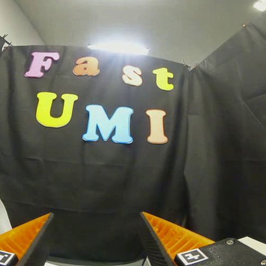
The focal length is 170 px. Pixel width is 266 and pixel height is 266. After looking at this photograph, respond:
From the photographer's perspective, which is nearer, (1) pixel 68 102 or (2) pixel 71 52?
(1) pixel 68 102

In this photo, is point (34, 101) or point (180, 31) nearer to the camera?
point (34, 101)

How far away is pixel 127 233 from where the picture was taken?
38.25 inches

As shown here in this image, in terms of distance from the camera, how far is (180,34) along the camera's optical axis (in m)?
2.456

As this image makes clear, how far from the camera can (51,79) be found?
1245mm

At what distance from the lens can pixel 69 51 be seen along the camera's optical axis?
1.388m

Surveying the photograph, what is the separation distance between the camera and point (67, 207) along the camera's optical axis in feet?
3.105

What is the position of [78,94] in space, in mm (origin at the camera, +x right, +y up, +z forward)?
(-400, 339, 1238)

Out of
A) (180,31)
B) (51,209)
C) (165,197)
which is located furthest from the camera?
(180,31)

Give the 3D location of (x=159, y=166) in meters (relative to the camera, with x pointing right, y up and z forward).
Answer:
(0.182, -0.252, 1.145)

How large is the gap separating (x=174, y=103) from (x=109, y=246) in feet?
4.280

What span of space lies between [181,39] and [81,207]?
3.165m

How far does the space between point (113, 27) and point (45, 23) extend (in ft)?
4.130

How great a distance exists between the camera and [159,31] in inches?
98.13

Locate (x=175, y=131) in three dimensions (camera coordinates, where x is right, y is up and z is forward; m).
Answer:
(0.314, 0.014, 1.265)

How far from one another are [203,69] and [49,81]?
4.121 feet

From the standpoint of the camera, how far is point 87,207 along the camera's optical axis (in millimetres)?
967

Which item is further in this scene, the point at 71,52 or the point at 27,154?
the point at 71,52

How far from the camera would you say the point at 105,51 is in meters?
1.444

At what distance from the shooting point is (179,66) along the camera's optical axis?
61.82 inches

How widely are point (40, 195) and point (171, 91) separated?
1345 mm

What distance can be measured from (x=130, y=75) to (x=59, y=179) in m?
1.080

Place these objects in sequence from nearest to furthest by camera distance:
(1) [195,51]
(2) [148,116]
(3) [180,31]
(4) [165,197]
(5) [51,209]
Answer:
(5) [51,209] < (4) [165,197] < (2) [148,116] < (3) [180,31] < (1) [195,51]
